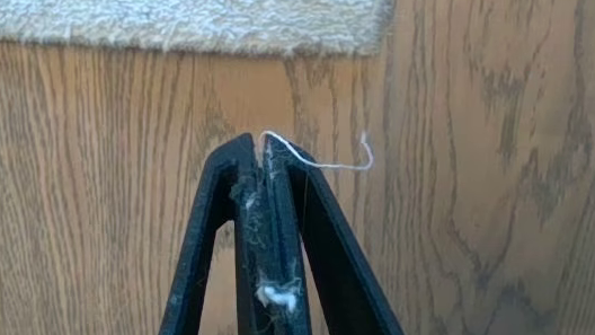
Between the spot at (234, 25) and the spot at (59, 247), the lens is nearest to the spot at (234, 25).
From the viewpoint of this photo, the spot at (532, 105) is 467 millimetres away.
The estimated depth of the spot at (45, 87) from the camera is 431 millimetres.
The distance between the lens and the spot at (80, 118) is 442 millimetres.
From where the picture was taken, the spot at (130, 326) is about 507 millimetres away.
From where the picture was taken, the spot at (281, 62) is about 441 millimetres away.
